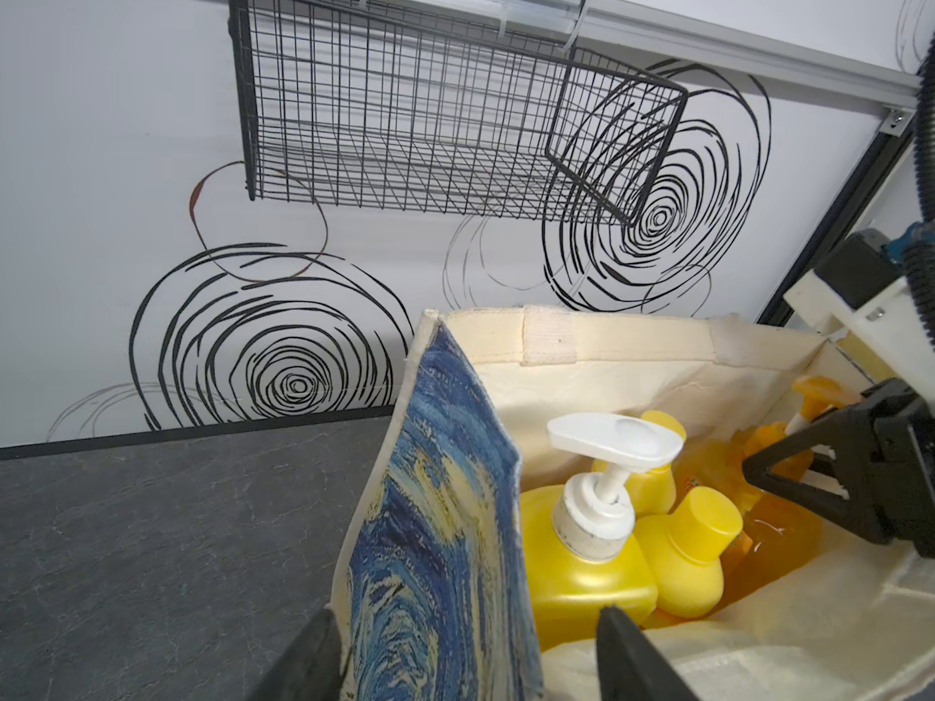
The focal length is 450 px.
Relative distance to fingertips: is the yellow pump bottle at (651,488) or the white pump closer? white pump
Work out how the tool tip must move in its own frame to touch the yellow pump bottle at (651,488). 0.109 m to the right, 0.090 m down, 0.144 m forward
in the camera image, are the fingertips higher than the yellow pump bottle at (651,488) no
